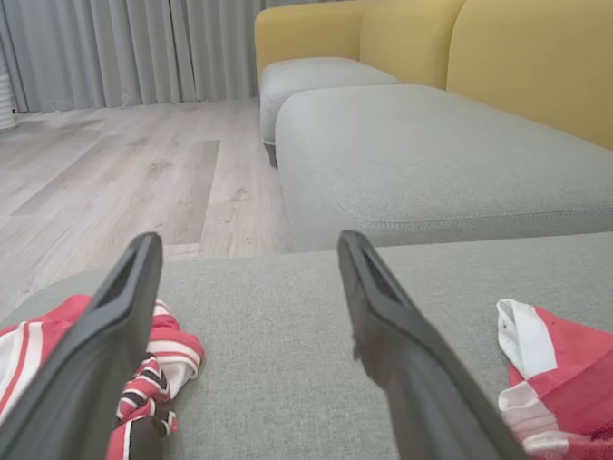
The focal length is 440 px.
[request] distance from camera to the surface at x=200, y=102, in inches? Answer in JSON.
[reply] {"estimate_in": 137.6}
[request] distance from camera to the surface at x=156, y=372, in inches? Answer in JSON.
[reply] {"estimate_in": 10.0}
[request] distance from camera to the surface at x=73, y=117, in inches? Answer in JSON.
[reply] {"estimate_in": 123.4}
[request] distance from camera to the surface at x=389, y=164, in inches? Answer in JSON.
[reply] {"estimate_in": 30.0}
[request] distance from camera to the surface at x=267, y=200, in inches? Answer in JSON.
[reply] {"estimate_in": 62.3}
[request] distance from camera to the surface at x=388, y=208, in inches? Answer in JSON.
[reply] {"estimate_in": 25.8}
